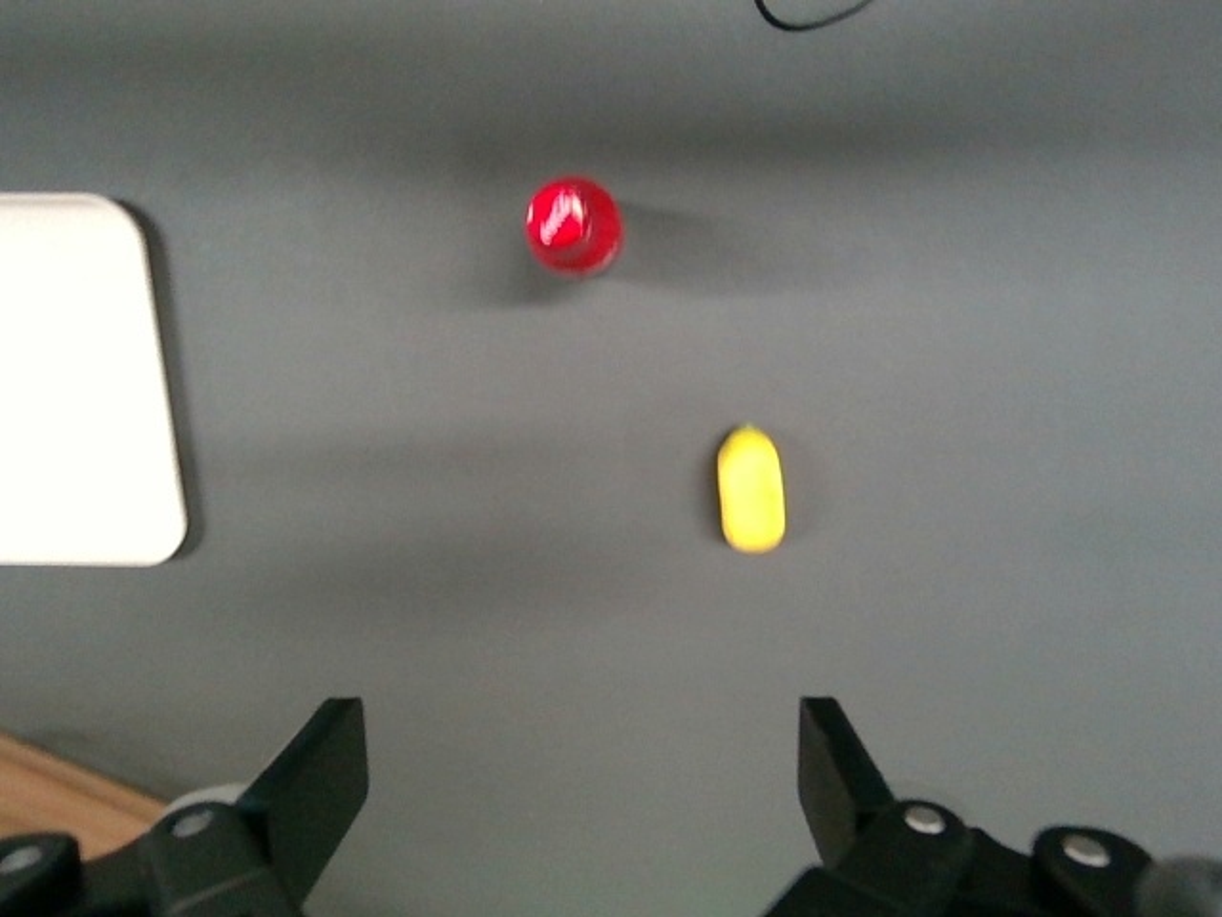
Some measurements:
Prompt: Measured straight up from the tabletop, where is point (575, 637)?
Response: 0mm

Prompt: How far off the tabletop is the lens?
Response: 515mm

